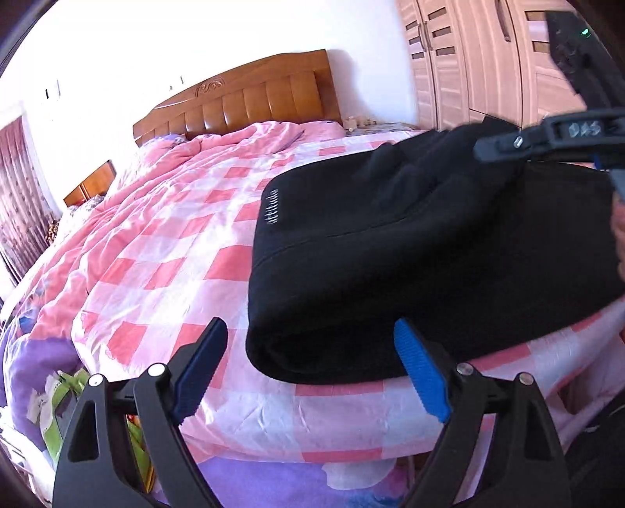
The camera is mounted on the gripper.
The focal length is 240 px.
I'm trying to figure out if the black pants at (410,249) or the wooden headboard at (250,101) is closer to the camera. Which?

The nearer one is the black pants.

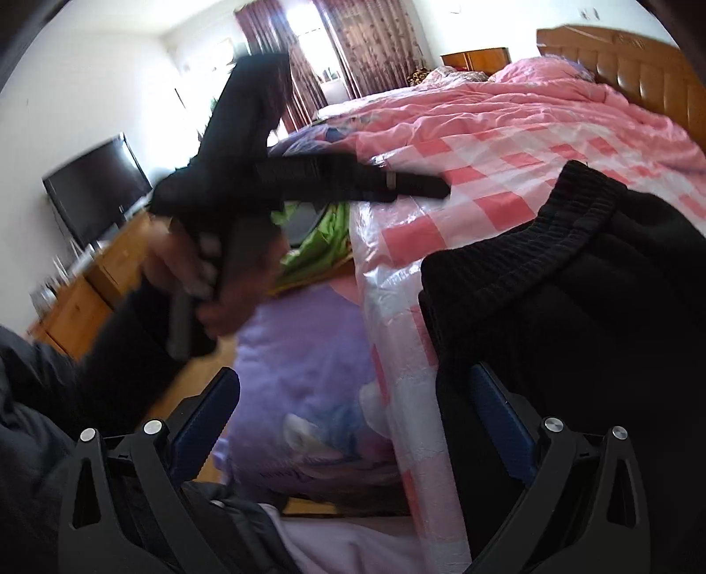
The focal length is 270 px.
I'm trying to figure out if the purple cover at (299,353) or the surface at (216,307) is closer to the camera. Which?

The nearer one is the surface at (216,307).

